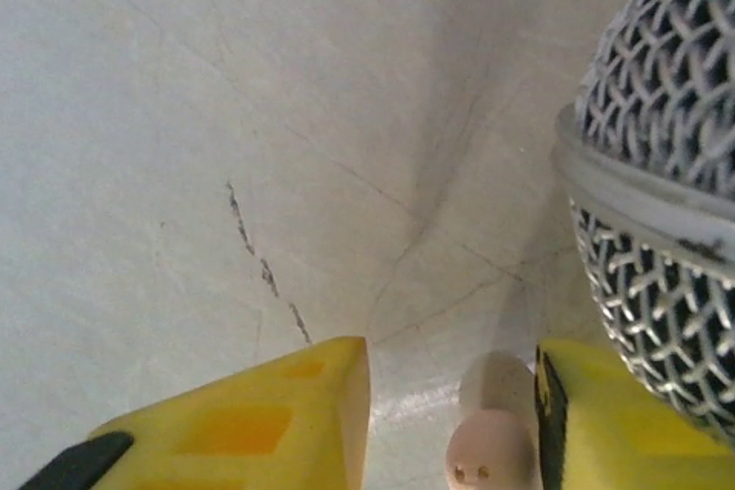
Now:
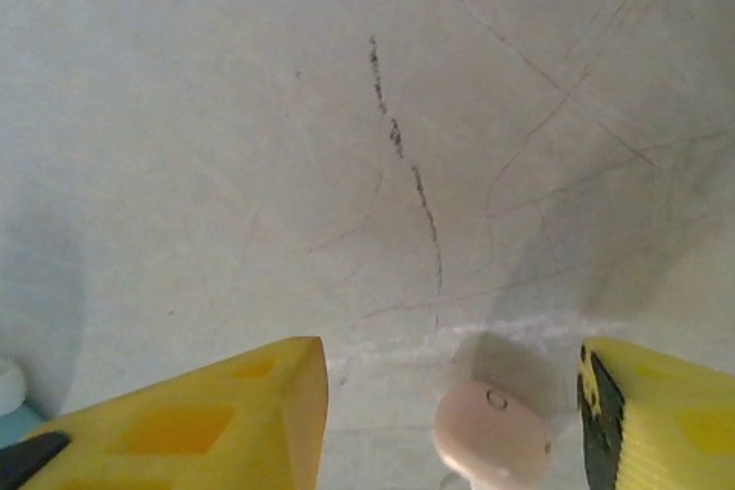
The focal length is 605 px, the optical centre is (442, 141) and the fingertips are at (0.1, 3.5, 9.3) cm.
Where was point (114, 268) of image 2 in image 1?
[8, 431]
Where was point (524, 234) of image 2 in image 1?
[410, 358]
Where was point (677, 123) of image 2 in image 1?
[538, 238]
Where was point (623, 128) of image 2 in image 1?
[487, 248]
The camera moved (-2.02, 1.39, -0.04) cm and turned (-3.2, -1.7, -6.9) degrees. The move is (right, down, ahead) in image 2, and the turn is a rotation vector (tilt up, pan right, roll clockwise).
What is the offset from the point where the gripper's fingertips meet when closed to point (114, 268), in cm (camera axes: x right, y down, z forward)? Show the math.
In image 1: (8, 431)
Lens distortion: small
Corrected for the turn = (8, 431) rotated by (3.2, 1.7, 6.9) degrees = (16, 335)
Parallax in x = 16 - 114 = -98 px
Pixels from centre = 16 - 442 = -426 px
Depth = (focal length * move right - pixels from centre * move ahead) / parallax = (605 * (-2.02) - (-426) * (-0.04)) / (-98) = (-1222.1 - 17.04) / (-98) = -1239.14 / (-98) = 12.6 cm
Right of the camera = (x - centre x) * depth / focal length = (114 - 442) * 12.6 / 605 = -6.8 cm
Down from the camera = (y - centre y) * depth / focal length = (268 - 141) * 12.6 / 605 = 2.6 cm
From the fingertips = (right, down, depth) - fingertips = (-6.8, 2.6, 12.6) - (0.1, 3.5, 9.3) = (-6.9, -0.9, 3.3) cm
Is that point where the fingertips would close? no
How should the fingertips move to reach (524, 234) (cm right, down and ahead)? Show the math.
In image 1: (410, 358)
Lens distortion: small
Corrected for the turn = (410, 358) rotated by (3.2, 1.7, 6.9) degrees = (405, 316)
Parallax in x = 405 - 524 = -119 px
Pixels from centre = 405 - 442 = -37 px
Depth = (focal length * move right - pixels from centre * move ahead) / parallax = (605 * (-2.02) - (-37) * (-0.04)) / (-119) = (-1222.1 - 1.48) / (-119) = -1223.58 / (-119) = 10.3 cm
Right of the camera = (x - centre x) * depth / focal length = (524 - 442) * 10.3 / 605 = 1.4 cm
Down from the camera = (y - centre y) * depth / focal length = (234 - 141) * 10.3 / 605 = 1.6 cm
From the fingertips = (right, down, depth) - fingertips = (1.4, 1.6, 10.3) - (0.1, 3.5, 9.3) = (1.3, -1.9, 1.0) cm
Is that point where the fingertips would close? no
